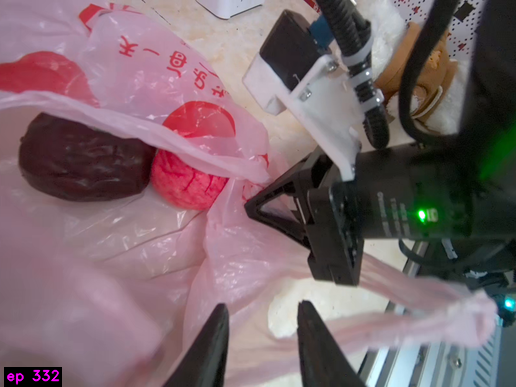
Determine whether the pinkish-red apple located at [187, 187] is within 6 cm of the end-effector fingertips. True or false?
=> false
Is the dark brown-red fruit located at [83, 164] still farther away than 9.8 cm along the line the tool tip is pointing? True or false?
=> false
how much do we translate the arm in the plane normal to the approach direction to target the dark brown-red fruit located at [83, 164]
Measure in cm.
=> 11.8 cm to the left; 3.8 cm up
